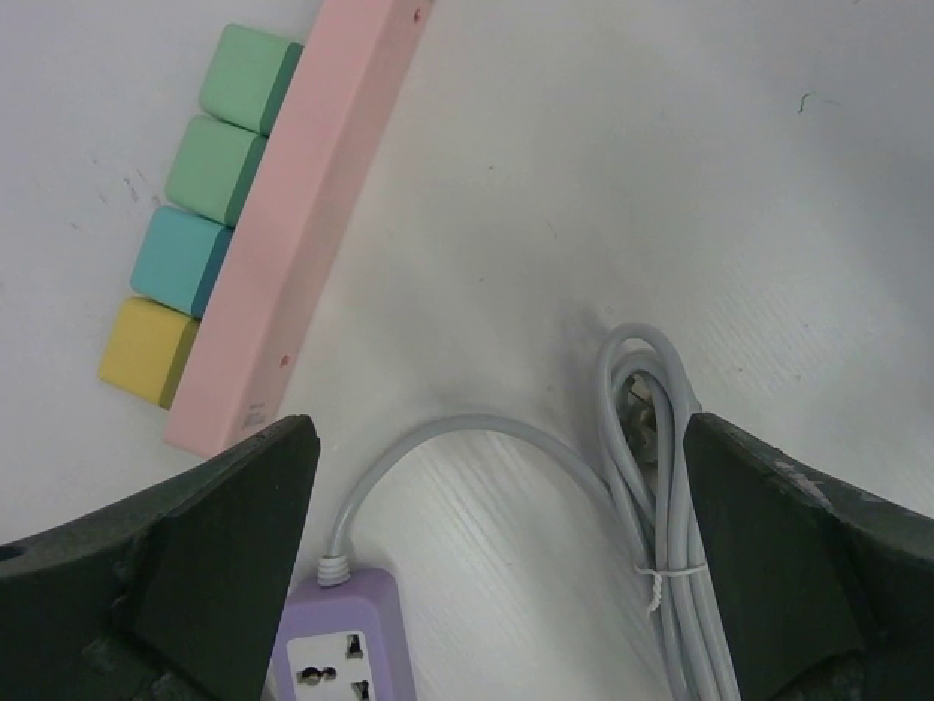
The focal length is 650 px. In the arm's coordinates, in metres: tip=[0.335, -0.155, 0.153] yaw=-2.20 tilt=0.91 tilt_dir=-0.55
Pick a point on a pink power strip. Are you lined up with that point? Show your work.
Pink power strip: pixel (368, 29)
Going straight down, the gripper lands at: (531, 394)
Offset right in the image ≈ -0.060 m
Offset up in the image ≈ 0.144 m
Image right, in the arm's axes = (cos(yaw), sin(yaw)) = (cos(-2.20), sin(-2.20)) = (-0.589, -0.808)
Image up, in the arm's axes = (-sin(yaw), cos(yaw)) = (0.808, -0.589)
Move = offset right * image right + offset up * image up = -0.060 * (-0.589, -0.808) + 0.144 * (0.808, -0.589) = (0.152, -0.036) m
New position = tip + move = (0.335, -0.155) + (0.152, -0.036) = (0.487, -0.191) m
Length of the move = sqrt(0.152^2 + (-0.036)^2) = 0.156 m
Lined up (within 0.02 m)? 0.156 >= 0.02, so no
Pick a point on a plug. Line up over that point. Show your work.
Plug: pixel (341, 649)
Going straight down, the gripper lands at: (531, 394)
Offset right in the image ≈ -0.078 m
Offset up in the image ≈ -0.104 m
Image right, in the arm's axes = (cos(yaw), sin(yaw)) = (cos(-2.20), sin(-2.20)) = (-0.589, -0.808)
Image up, in the arm's axes = (-sin(yaw), cos(yaw)) = (0.808, -0.589)
Move = offset right * image right + offset up * image up = -0.078 * (-0.589, -0.808) + (-0.104) * (0.808, -0.589) = (-0.038, 0.124) m
New position = tip + move = (0.335, -0.155) + (-0.038, 0.124) = (0.297, -0.031) m
Length of the move = sqrt((-0.038)^2 + 0.124^2) = 0.130 m
Lined up before the move (within 0.02 m)? 0.130 >= 0.02, so no
